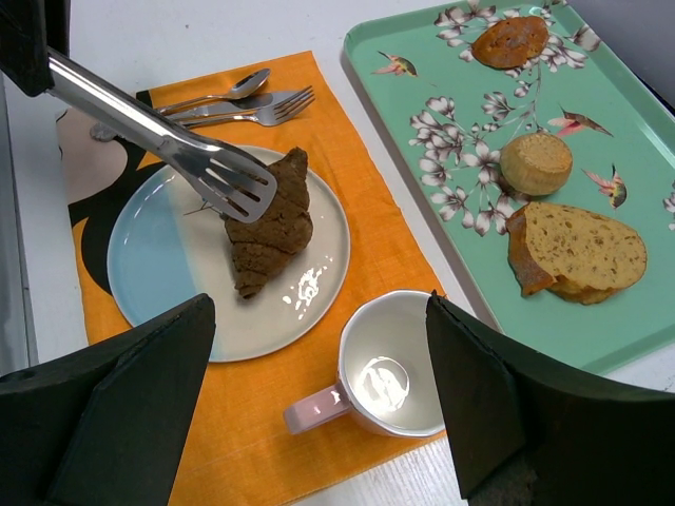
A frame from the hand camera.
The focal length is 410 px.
What is the distance between the camera and the mug located at <422, 369> in centimetres?
~31.3 cm
What is the distance between the camera and the surface at <558, 142> in centimetres?
~39.1 cm
What is the distance between the camera and the surface at <23, 123> in centimetres?
~42.2 cm
